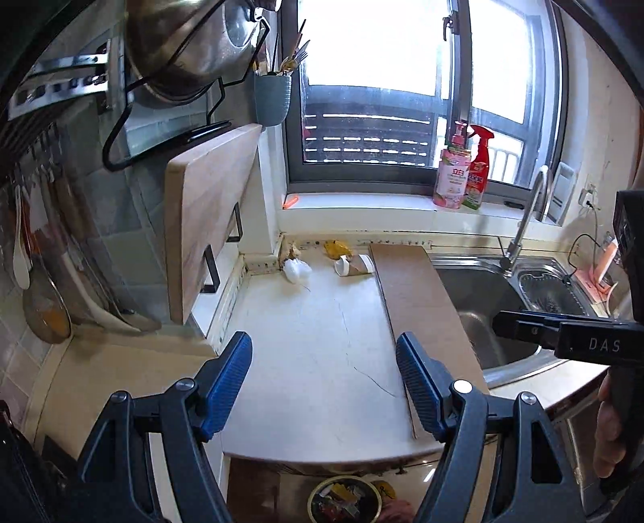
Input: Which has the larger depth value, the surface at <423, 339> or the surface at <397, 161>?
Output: surface at <397, 161>
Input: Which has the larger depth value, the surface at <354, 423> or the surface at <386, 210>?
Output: surface at <386, 210>
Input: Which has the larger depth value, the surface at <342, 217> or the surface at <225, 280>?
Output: surface at <342, 217>
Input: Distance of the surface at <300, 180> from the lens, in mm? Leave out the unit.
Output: 732
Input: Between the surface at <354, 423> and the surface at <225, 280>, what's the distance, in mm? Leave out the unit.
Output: 384
